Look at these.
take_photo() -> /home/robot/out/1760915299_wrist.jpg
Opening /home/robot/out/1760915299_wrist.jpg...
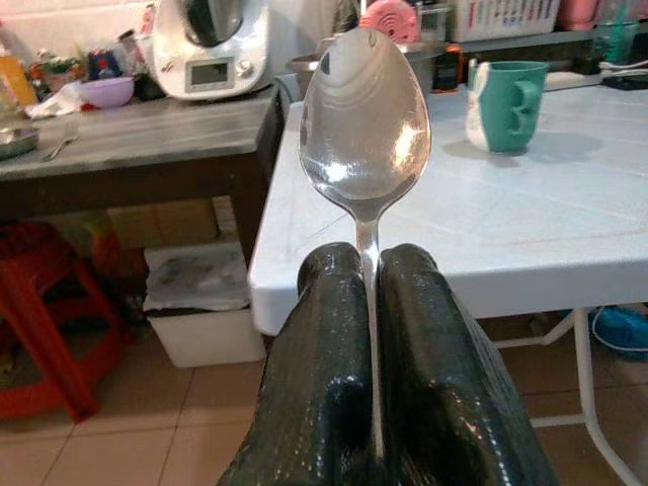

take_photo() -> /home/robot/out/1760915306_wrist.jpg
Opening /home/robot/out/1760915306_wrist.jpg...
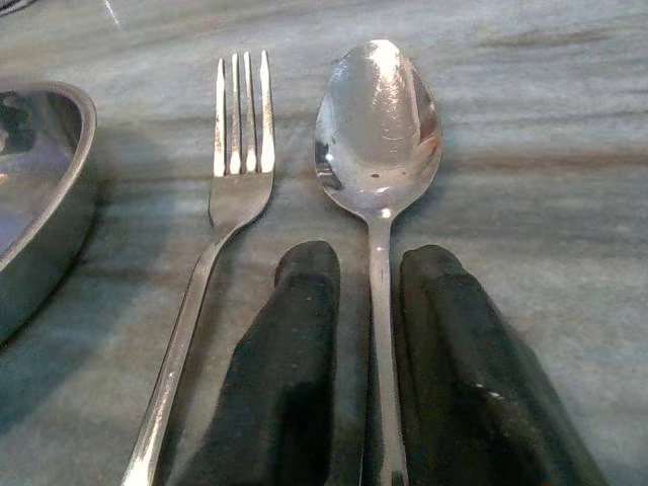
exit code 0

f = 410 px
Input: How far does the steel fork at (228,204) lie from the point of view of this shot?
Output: I'd say 12.9 centimetres.
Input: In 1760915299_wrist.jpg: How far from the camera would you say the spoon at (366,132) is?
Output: 12.2 centimetres or so.
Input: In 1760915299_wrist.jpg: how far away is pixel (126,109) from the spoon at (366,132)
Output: 109.6 centimetres
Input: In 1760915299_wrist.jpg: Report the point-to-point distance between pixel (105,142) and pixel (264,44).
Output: Around 43.1 centimetres, point to point.
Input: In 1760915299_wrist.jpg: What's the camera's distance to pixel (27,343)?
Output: I'd say 96.7 centimetres.
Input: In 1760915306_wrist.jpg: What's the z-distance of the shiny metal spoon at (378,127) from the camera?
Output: Roughly 13.2 centimetres.
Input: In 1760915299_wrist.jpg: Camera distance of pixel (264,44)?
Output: About 95.3 centimetres.
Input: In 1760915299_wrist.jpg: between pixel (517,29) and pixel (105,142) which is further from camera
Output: My answer is pixel (517,29).
